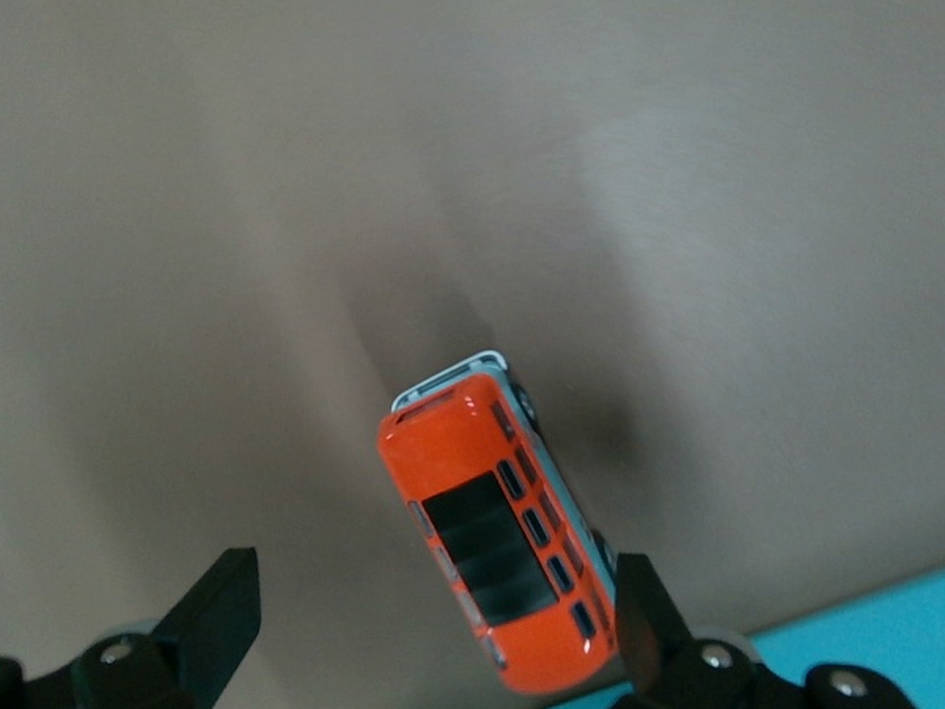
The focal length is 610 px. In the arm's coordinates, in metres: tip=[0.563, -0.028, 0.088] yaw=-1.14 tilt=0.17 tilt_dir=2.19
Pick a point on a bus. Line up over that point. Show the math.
Bus: pixel (503, 541)
Going straight down, the gripper lands at: (461, 527)
Offset right in the image ≈ 0.013 m
Offset up in the image ≈ -0.004 m
Image right, in the arm's axes = (cos(yaw), sin(yaw)) = (cos(-1.14), sin(-1.14)) = (0.418, -0.909)
Image up, in the arm's axes = (-sin(yaw), cos(yaw)) = (0.909, 0.418)
Move = offset right × image right + offset up × image up = 0.013 × (0.418, -0.909) + (-0.004) × (0.909, 0.418) = (0.002, -0.013) m
New position = tip + move = (0.563, -0.028) + (0.002, -0.013) = (0.565, -0.041) m
Distance to move = √(0.002² + (-0.013)²) = 0.013 m
Lined up already (within 0.02 m)? 0.013 < 0.02, so yes
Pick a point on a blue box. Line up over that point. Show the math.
Blue box: pixel (920, 629)
Going straight down, the gripper lands at: (461, 527)
Offset right in the image ≈ 0.167 m
Offset up in the image ≈ -0.061 m
Image right, in the arm's axes = (cos(yaw), sin(yaw)) = (cos(-1.14), sin(-1.14)) = (0.418, -0.909)
Image up, in the arm's axes = (-sin(yaw), cos(yaw)) = (0.909, 0.418)
Move = offset right × image right + offset up × image up = 0.167 × (0.418, -0.909) + (-0.061) × (0.909, 0.418) = (0.014, -0.177) m
New position = tip + move = (0.563, -0.028) + (0.014, -0.177) = (0.577, -0.205) m
Distance to move = √(0.014² + (-0.177)²) = 0.178 m
Lined up already (within 0.02 m)? 0.178 ≥ 0.02, so no
